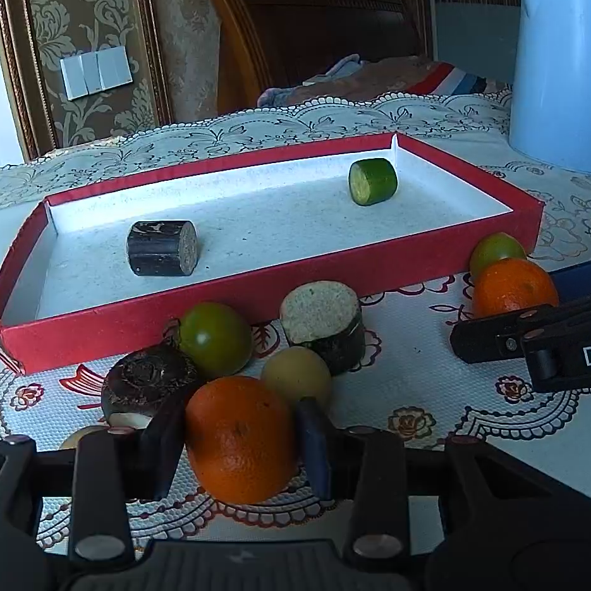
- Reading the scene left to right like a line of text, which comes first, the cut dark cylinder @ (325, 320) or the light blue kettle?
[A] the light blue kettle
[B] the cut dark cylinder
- B
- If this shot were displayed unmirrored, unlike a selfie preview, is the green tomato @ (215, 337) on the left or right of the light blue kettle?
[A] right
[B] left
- B
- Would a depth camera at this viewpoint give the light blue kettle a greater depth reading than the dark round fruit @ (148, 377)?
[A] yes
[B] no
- A
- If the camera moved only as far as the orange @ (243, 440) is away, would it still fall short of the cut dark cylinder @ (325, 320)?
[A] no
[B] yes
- B
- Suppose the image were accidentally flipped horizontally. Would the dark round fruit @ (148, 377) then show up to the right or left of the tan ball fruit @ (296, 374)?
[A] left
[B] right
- B
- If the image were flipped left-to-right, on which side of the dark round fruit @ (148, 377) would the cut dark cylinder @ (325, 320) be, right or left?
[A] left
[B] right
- A
